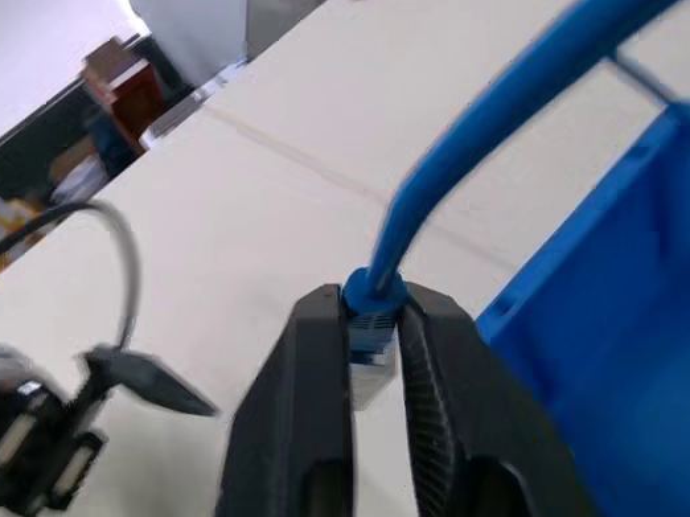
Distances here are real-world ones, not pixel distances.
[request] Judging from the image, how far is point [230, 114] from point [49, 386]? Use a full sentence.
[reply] Between point [230, 114] and point [49, 386], the distance is 49.6 centimetres.
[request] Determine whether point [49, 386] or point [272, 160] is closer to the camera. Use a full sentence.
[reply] Out of point [49, 386] and point [272, 160], closest to the camera is point [49, 386].
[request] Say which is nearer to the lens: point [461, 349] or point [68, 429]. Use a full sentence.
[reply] When point [461, 349] and point [68, 429] are compared by distance to the camera, the closer is point [461, 349].
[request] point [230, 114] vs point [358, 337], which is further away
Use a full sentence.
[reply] Depth comparison of point [230, 114] and point [358, 337]: the farther is point [230, 114].
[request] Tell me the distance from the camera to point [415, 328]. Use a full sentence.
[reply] Point [415, 328] has a depth from the camera of 8.0 centimetres.
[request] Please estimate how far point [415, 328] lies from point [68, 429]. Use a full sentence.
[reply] Point [415, 328] and point [68, 429] sit about 20.5 centimetres from each other.
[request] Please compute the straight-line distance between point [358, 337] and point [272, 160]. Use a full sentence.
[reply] The vector from point [358, 337] to point [272, 160] has a length of 44.3 centimetres.
